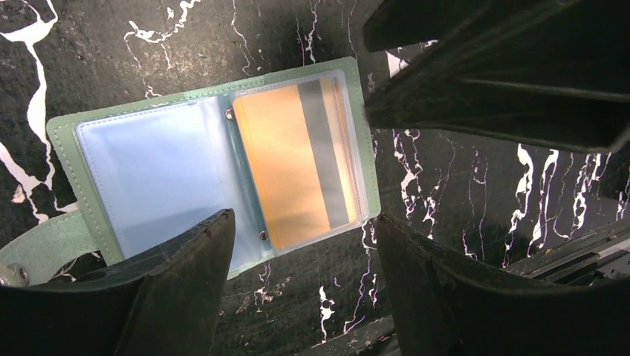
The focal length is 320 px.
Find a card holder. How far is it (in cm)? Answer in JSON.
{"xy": [252, 146], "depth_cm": 16.6}
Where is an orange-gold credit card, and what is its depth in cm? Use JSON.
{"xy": [290, 116], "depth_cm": 17.0}
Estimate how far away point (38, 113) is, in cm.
13.7
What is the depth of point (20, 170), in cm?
13.8
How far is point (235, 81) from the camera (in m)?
0.168
